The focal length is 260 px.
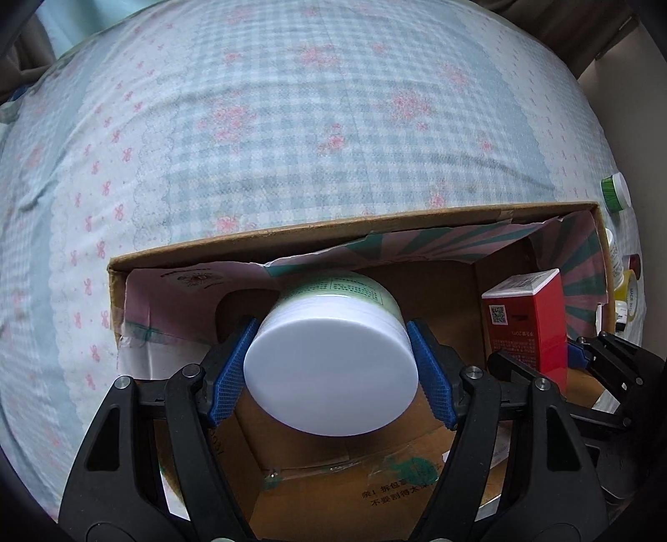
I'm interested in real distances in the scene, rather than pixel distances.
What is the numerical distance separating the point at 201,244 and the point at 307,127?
0.139 metres

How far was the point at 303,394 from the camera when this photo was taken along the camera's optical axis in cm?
8.4

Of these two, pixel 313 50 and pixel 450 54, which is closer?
pixel 313 50

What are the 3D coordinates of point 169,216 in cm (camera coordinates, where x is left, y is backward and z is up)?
(11.5, -15.3, 2.8)

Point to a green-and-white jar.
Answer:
(615, 192)

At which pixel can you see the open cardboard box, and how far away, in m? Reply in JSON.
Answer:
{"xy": [334, 225], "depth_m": 0.092}

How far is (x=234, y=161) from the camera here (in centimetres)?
16.8

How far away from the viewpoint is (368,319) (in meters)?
0.084

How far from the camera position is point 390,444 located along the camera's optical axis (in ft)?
0.522

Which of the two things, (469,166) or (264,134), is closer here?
(264,134)

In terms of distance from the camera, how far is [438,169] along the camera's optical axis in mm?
194

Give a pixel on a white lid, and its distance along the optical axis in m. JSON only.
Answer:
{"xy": [329, 380], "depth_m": 0.083}

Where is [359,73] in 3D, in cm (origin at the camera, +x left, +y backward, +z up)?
(-2.6, -20.1, 17.7)

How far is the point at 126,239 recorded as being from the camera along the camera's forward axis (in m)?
0.144

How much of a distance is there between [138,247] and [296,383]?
0.150 meters

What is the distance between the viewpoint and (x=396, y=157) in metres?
0.189

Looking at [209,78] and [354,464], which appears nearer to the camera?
[354,464]

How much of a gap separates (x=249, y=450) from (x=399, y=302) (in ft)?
0.516

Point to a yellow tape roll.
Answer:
(632, 296)

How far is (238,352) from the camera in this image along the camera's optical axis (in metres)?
0.086

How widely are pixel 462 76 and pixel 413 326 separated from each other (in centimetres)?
31.1
